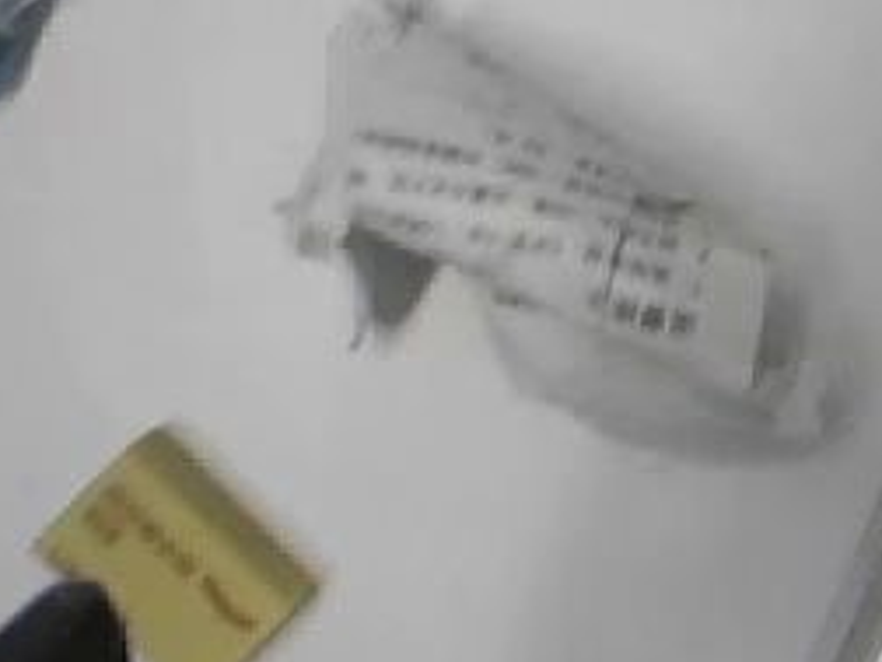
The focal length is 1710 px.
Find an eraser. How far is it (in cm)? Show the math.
Location: (197, 572)
Endpoints: (96, 480), (257, 646)
Span in the image = √((257 − 96)² + (646 − 480)²) = 231 px
True span ≈ 3.1 cm
Distance = focal length × true span / span in the image = 1710 × 3.1 / 231 = 22.9 cm
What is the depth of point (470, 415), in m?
0.232
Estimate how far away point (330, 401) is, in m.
0.234
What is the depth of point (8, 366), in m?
0.238
